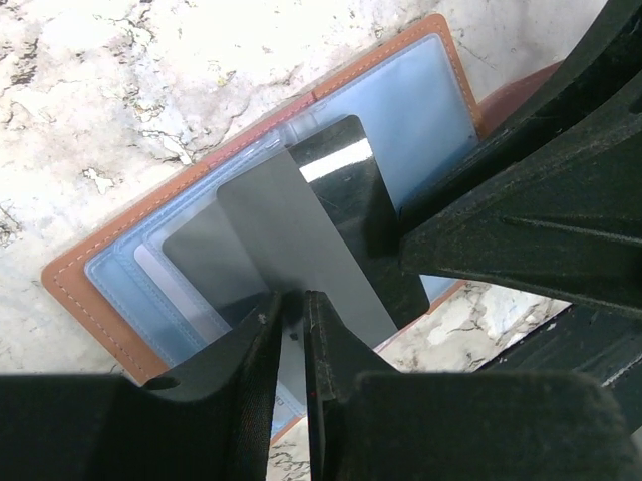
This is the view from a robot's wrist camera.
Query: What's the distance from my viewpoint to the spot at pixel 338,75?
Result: ~14.9 cm
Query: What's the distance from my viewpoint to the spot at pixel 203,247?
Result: ~13.9 cm
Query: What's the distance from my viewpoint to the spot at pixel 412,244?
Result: ~14.2 cm
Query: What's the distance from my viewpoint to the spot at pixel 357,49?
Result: ~15.2 cm
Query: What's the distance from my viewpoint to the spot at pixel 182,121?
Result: ~13.3 cm
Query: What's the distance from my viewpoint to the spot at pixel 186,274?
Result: ~13.9 cm
